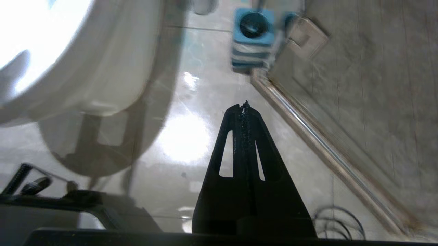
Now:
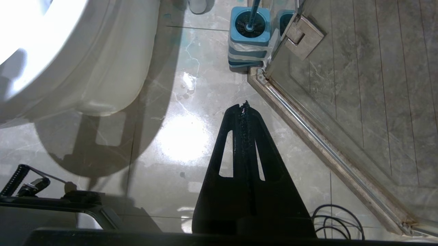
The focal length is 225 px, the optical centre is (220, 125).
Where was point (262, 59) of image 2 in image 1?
[266, 60]
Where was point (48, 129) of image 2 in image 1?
[51, 128]
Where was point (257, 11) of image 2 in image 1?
[261, 13]
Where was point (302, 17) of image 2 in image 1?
[307, 19]
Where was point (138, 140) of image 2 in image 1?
[139, 140]
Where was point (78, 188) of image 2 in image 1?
[79, 187]
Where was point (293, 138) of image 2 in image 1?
[294, 140]
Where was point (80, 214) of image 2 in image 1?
[81, 214]
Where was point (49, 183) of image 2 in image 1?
[51, 182]
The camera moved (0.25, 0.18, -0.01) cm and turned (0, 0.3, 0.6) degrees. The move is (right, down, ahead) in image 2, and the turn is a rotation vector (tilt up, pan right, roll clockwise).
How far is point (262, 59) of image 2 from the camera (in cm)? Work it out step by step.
In image 1: (266, 60)
Lens distortion: small
With the camera's turn undone = (266, 60) rotated by (0, -0.3, -0.6) degrees = (264, 60)
Parallax in x = 264 - 262 = 2 px, too small to triangulate
Depth by eye ≈ 62.1 cm
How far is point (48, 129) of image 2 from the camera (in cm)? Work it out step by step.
In image 1: (51, 128)
Lens distortion: small
With the camera's turn undone = (51, 128) rotated by (0, -0.3, -0.6) degrees = (49, 130)
Parallax in x = 49 - 48 = 1 px, too small to triangulate
Depth by eye ≈ 64.3 cm
